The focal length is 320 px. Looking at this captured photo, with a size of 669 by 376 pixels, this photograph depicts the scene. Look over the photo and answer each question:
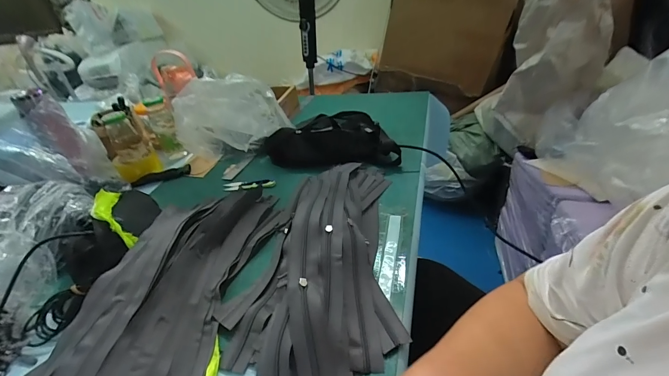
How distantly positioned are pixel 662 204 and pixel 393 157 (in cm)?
49.9

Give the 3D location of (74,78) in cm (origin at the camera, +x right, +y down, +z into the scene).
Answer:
(-171.4, -72.2, 212.8)

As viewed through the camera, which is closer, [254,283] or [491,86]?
[254,283]

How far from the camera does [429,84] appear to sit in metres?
1.774

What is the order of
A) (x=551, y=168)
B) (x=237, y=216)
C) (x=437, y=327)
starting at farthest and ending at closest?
(x=551, y=168), (x=437, y=327), (x=237, y=216)

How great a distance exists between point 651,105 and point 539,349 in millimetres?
730

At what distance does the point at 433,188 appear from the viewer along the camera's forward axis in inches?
61.64

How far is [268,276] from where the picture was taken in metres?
0.485

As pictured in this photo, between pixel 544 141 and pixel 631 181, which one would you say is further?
pixel 544 141

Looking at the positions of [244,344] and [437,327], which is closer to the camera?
[244,344]

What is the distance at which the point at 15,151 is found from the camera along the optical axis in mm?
617

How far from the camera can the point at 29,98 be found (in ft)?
2.334

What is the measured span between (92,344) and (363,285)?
1.118 ft

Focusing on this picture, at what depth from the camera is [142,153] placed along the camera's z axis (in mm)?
774

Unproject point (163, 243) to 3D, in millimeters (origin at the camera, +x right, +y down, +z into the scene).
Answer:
(-264, 86, 499)

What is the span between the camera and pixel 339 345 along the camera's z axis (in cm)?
37.4

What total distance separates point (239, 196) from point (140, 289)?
0.813 feet

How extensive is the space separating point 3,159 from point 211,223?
0.444 metres

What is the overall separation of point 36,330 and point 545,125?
1.480 meters

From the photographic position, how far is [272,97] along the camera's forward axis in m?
0.696

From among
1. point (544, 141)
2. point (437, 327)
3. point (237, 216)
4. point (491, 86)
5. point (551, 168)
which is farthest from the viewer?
point (491, 86)

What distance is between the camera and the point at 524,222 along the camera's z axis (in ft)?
3.707

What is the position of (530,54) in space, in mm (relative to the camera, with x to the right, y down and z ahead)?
(711, -484, 1171)
